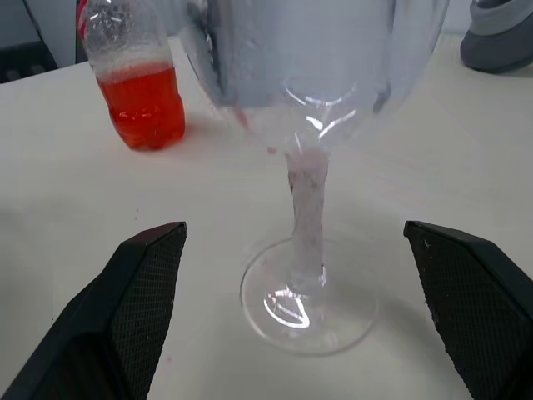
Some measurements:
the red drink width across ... 0.064 metres.
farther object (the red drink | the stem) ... The red drink.
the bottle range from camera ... 0.256 metres.
